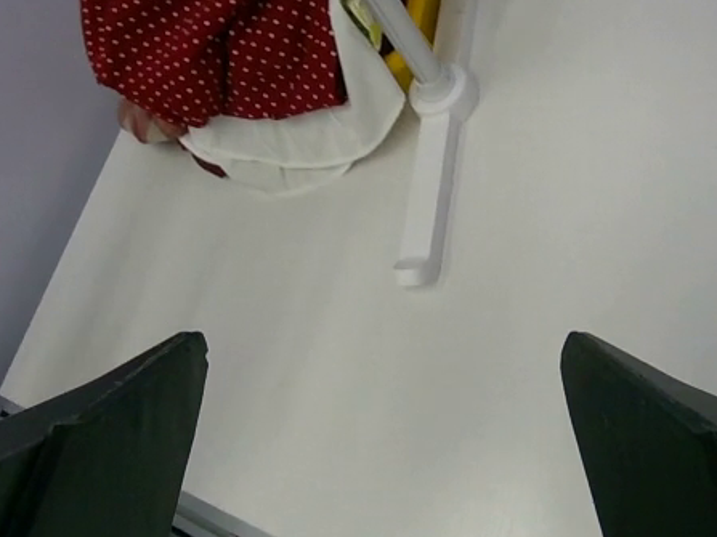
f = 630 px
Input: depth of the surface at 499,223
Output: 49.4cm
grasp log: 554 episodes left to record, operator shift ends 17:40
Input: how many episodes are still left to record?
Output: 554 episodes
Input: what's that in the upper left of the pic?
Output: It's a bunch of dark red fabric with small pale dots and white cloth under it.
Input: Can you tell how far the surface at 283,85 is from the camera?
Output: 57.0cm
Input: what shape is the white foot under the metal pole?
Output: long narrow bar, rounded end
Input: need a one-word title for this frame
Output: Polka
